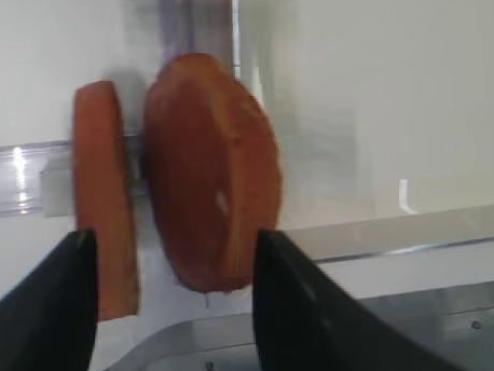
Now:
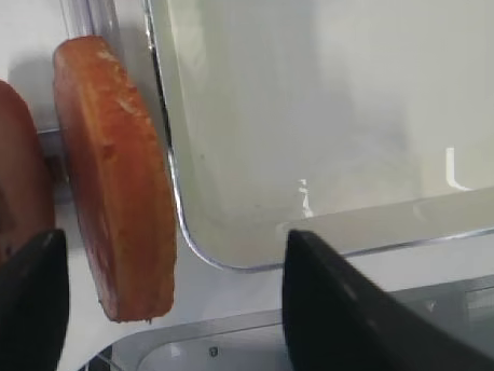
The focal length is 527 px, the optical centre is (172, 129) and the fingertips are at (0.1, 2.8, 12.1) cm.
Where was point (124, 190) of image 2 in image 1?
[249, 174]
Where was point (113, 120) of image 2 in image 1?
[241, 119]
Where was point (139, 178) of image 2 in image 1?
[260, 165]
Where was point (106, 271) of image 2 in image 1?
[208, 248]
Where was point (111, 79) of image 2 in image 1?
[234, 88]
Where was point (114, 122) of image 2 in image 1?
[242, 121]
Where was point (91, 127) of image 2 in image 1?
[222, 124]
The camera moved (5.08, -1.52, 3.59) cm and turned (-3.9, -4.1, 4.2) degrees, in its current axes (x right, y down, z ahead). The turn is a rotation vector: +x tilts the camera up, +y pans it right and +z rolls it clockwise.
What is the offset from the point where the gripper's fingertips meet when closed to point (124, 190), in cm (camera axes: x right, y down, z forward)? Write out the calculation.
In image 1: (249, 174)
Lens distortion: small
Without the rotation = (249, 174) rotated by (3.9, 4.1, -4.2) degrees = (289, 131)
Shift in x = 289 - 124 = 165 px
Pixels from centre = 289 - 172 = 117 px
Depth = (focal length * move right - pixels from centre * move ahead) / shift = (527 * 5.08 - 117 * 3.59) / 165 = (2677.16 - 420.03) / 165 = 2257.13 / 165 = 13.7 cm
Right of the camera = (x - centre x) * depth / focal length = (124 - 172) * 13.7 / 527 = -1.2 cm
Down from the camera = (y - centre y) * depth / focal length = (190 - 129) * 13.7 / 527 = 1.6 cm
Offset = (right, down, depth) - fingertips = (-1.2, 1.6, 13.7) - (0.1, 2.8, 12.1) = (-1.3, -1.2, 1.6) cm
Is that point where the fingertips would close? no
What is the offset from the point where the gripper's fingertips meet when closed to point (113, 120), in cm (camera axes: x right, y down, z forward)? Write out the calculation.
In image 1: (241, 119)
Lens distortion: small
Without the rotation = (241, 119) rotated by (3.9, 4.1, -4.2) degrees = (278, 76)
Shift in x = 278 - 113 = 165 px
Pixels from centre = 278 - 172 = 106 px
Depth = (focal length * move right - pixels from centre * move ahead) / shift = (527 * 5.08 - 106 * 3.59) / 165 = (2677.16 - 380.54) / 165 = 2296.62 / 165 = 13.9 cm
Right of the camera = (x - centre x) * depth / focal length = (113 - 172) * 13.9 / 527 = -1.6 cm
Down from the camera = (y - centre y) * depth / focal length = (120 - 129) * 13.9 / 527 = -0.2 cm
Offset = (right, down, depth) - fingertips = (-1.6, -0.2, 13.9) - (0.1, 2.8, 12.1) = (-1.7, -3.0, 1.8) cm
Is that point where the fingertips would close? no
